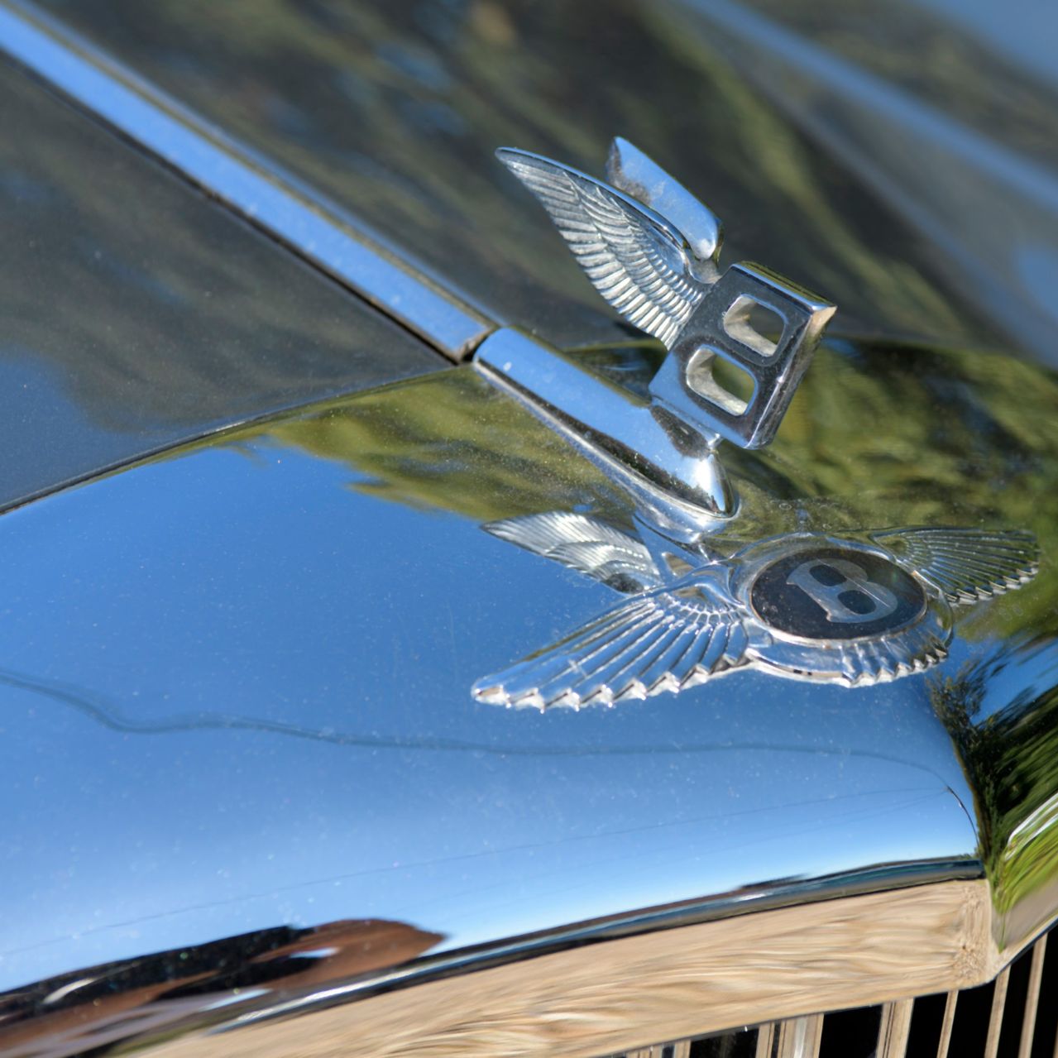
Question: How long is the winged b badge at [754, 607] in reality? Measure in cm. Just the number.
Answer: 10.4

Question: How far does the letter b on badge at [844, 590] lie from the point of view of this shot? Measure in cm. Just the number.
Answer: 45.9

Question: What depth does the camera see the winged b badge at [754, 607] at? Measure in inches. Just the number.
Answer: 17.8

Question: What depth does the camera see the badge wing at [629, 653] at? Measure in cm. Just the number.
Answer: 43.8

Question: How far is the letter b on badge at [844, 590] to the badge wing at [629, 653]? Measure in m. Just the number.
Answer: 0.045

